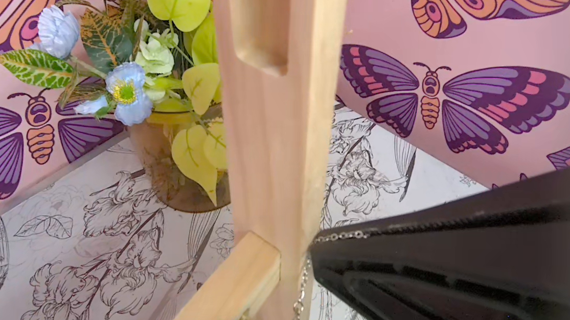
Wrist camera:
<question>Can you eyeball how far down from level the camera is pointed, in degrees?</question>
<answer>47</answer>
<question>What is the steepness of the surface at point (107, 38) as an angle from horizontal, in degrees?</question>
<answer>40</answer>
